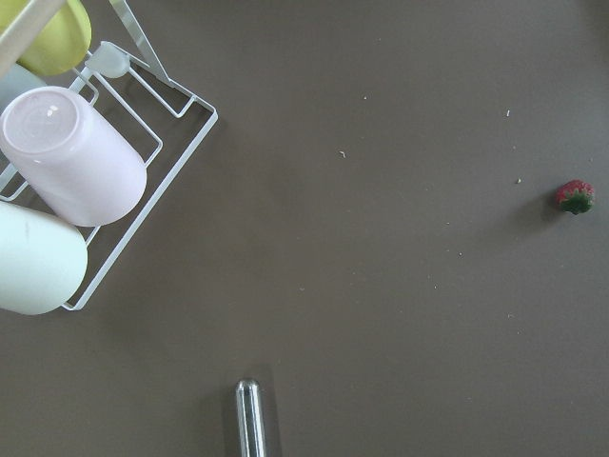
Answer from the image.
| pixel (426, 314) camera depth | 41.5 centimetres |
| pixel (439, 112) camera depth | 44.7 centimetres |
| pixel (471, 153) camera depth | 44.1 centimetres |
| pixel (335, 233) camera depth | 42.3 centimetres |
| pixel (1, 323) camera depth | 39.7 centimetres |
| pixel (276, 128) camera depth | 43.7 centimetres |
